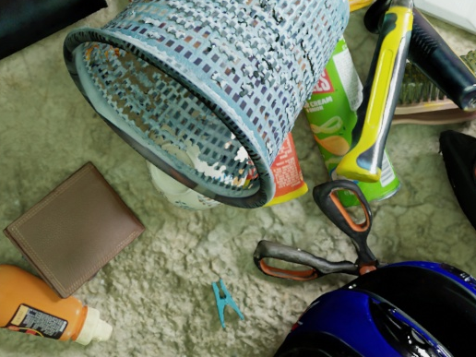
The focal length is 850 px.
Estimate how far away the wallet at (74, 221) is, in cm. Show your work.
Edge pixels: (33, 266), (118, 193)
Actual size ~ 12.0 cm
Size in pixels = sqrt((118 - 33)**2 + (266 - 193)**2) = 112 px
Depth = focal length * actual size / size in pixels = 850 * 12.0 / 112 = 91.1 cm
